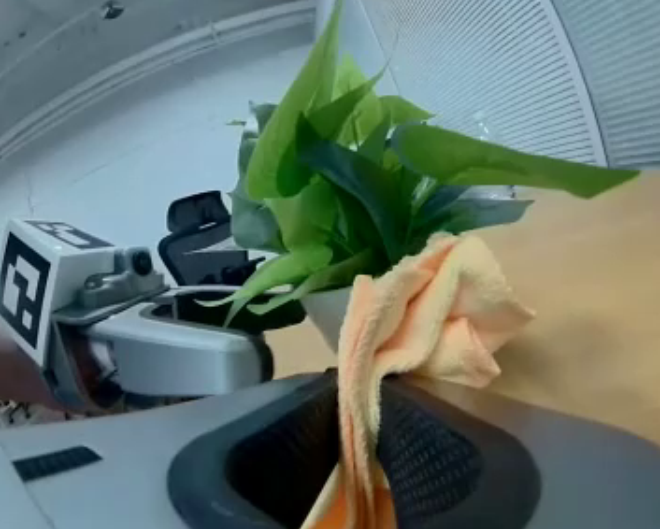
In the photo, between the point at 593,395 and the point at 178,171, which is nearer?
the point at 593,395

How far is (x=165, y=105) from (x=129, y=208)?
44.04 inches

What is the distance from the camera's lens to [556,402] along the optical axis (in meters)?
0.113

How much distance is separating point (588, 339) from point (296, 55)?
10.685 feet

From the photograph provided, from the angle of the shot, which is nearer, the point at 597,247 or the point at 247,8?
the point at 597,247

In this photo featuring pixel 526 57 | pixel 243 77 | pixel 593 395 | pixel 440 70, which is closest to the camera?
pixel 593 395

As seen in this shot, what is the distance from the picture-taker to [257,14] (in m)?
1.955

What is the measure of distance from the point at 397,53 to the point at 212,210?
1343 mm

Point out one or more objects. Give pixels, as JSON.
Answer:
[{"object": "cloth", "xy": [410, 313]}]

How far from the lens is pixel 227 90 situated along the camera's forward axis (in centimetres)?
248.6

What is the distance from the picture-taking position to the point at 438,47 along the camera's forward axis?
97.4cm

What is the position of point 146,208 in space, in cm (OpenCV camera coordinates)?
(-187.0, -52.3, 259.7)

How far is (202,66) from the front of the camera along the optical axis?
7.951ft

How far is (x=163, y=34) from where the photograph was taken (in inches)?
84.51

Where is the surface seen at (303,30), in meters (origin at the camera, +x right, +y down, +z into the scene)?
(-0.338, -2.476, 2.422)

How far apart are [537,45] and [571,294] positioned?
0.881 metres

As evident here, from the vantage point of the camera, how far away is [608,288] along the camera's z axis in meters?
0.157

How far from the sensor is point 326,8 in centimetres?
180.8
